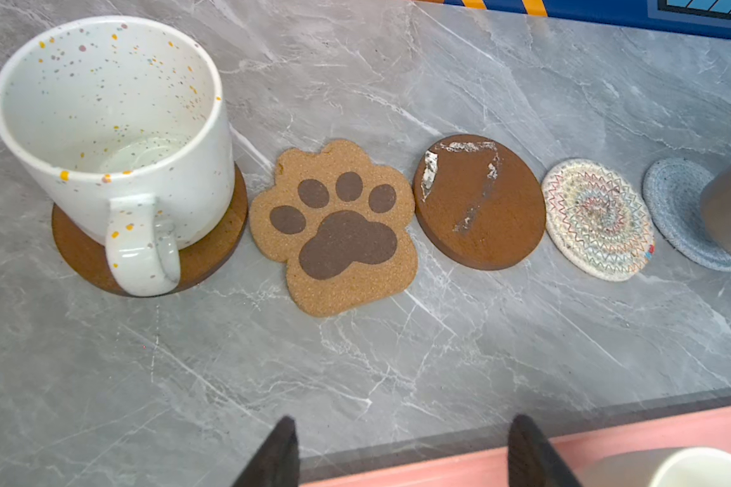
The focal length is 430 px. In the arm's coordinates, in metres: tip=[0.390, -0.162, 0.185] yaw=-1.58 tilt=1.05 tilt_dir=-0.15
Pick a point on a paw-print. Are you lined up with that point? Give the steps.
Paw-print: pixel (329, 219)
Spot straight below the gripper: (323, 472)
Gap right in the picture ≈ -0.010 m
Gap up in the picture ≈ 0.141 m
Picture right, in the arm's axes = (cos(yaw), sin(yaw)) = (cos(-1.58), sin(-1.58)) = (-0.009, -1.000)
Picture up, in the arm's axes = (-sin(yaw), cos(yaw)) = (1.000, -0.009)
Move = gap right × picture right + gap up × picture up = -0.010 × (-0.009, -1.000) + 0.141 × (1.000, -0.009) = (0.141, 0.009) m
Goal = tip + move = (0.390, -0.162) + (0.141, 0.009) = (0.531, -0.153) m
Length of the move = √(0.141² + 0.009²) = 0.141 m
Lined up (within 0.02 m)? 0.141 ≥ 0.02, so no
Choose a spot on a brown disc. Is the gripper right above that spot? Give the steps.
Brown disc: pixel (482, 212)
Spot straight below the gripper: (323, 472)
Gap right in the picture ≈ 0.103 m
Gap up in the picture ≈ 0.159 m
Picture right, in the arm's axes = (cos(yaw), sin(yaw)) = (cos(-1.58), sin(-1.58)) = (-0.009, -1.000)
Picture up, in the arm's axes = (-sin(yaw), cos(yaw)) = (1.000, -0.009)
Move = gap right × picture right + gap up × picture up = 0.103 × (-0.009, -1.000) + 0.159 × (1.000, -0.009) = (0.158, -0.104) m
Goal = tip + move = (0.390, -0.162) + (0.158, -0.104) = (0.548, -0.266) m
Length of the move = √(0.158² + (-0.104)²) = 0.189 m
Lined up (within 0.02 m)? 0.189 ≥ 0.02, so no
